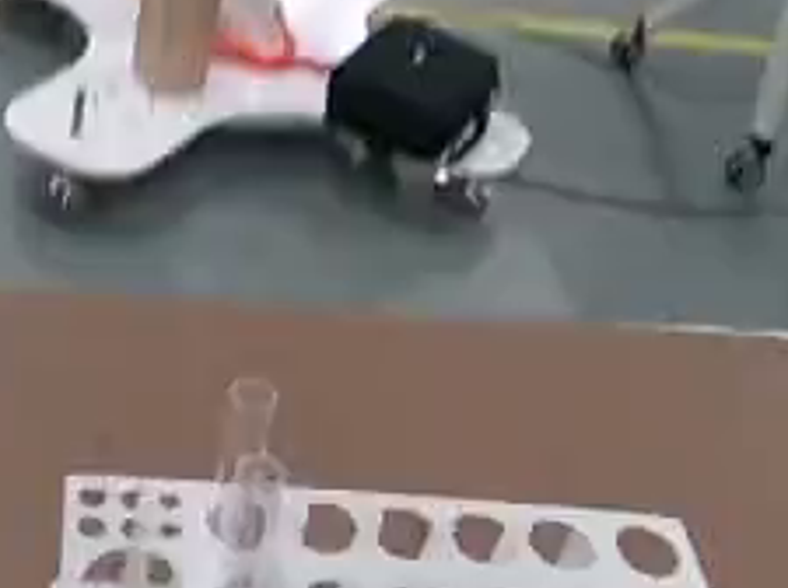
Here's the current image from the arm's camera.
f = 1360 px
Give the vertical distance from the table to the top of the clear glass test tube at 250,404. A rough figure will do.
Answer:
approx. 0.15 meters
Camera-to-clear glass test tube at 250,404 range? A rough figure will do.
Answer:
approx. 0.42 meters
